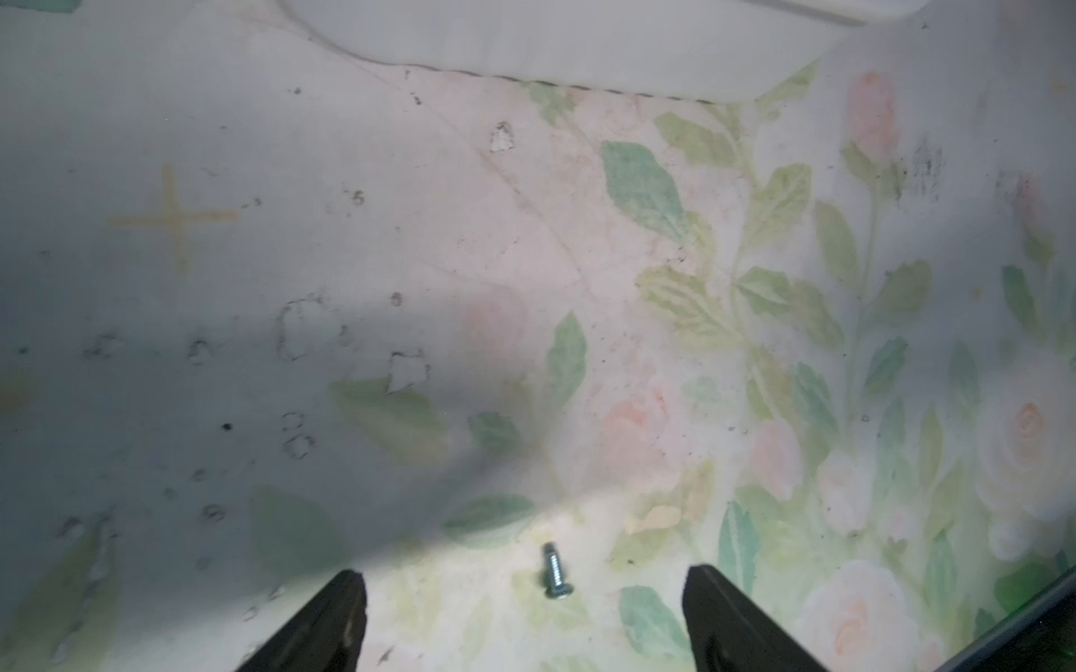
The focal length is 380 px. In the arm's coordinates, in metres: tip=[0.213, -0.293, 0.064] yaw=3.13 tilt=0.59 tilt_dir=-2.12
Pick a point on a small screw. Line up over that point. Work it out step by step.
Small screw: pixel (558, 589)
Where the gripper would land: (484, 498)
Gap right in the image: about 0.029 m
Gap up in the image: about -0.036 m
Image right, in the arm's axes = (cos(yaw), sin(yaw)) = (cos(3.13), sin(3.13)) = (-1.000, 0.012)
Image up, in the arm's axes = (-sin(yaw), cos(yaw)) = (-0.012, -1.000)
Move = gap right * image right + gap up * image up = 0.029 * (-1.000, 0.012) + (-0.036) * (-0.012, -1.000) = (-0.029, 0.036) m
New position = tip + move = (0.213, -0.293) + (-0.029, 0.036) = (0.184, -0.257) m
Distance to move = sqrt((-0.029)^2 + 0.036^2) = 0.046 m
Already lined up (within 0.02 m)? 0.046 >= 0.02, so no
